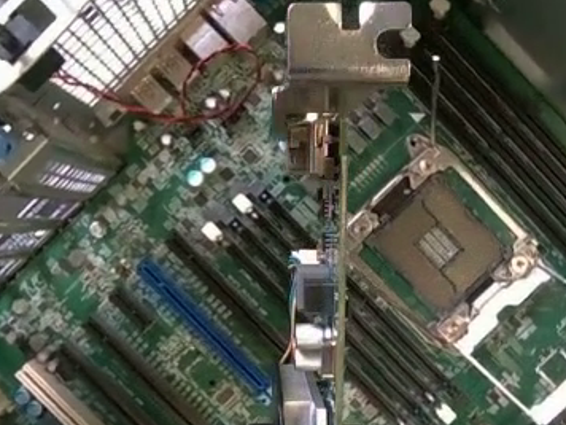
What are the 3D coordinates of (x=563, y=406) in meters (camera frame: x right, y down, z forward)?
(0.126, 0.087, 0.276)

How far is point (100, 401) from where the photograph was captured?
316 millimetres

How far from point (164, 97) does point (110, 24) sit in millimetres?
91

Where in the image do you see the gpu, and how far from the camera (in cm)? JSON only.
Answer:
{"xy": [320, 358], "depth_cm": 15.3}

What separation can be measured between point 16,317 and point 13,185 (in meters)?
0.13

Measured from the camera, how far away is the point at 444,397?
0.32 meters

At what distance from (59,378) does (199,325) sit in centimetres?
8.1

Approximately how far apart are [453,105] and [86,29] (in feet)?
0.64

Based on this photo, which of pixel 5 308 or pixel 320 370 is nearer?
pixel 320 370

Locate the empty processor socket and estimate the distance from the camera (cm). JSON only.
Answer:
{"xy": [439, 245], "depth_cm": 32.6}

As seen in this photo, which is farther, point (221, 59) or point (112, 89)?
point (221, 59)

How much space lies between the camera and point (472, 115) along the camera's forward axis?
0.33 metres

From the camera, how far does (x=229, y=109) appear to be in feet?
1.06

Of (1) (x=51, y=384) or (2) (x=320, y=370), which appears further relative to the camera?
(1) (x=51, y=384)

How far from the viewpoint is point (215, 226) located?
307 millimetres

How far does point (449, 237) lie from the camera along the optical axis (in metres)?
0.33

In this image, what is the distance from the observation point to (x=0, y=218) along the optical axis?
9.41 inches

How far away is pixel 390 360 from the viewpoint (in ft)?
1.05

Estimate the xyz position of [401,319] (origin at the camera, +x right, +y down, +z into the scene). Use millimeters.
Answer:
(62, 56, 326)
